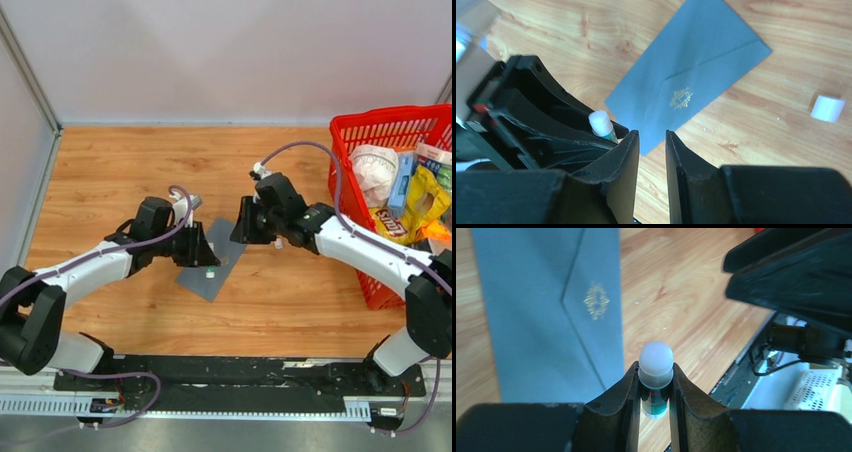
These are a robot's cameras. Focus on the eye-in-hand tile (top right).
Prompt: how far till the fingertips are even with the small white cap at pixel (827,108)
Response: 35 mm

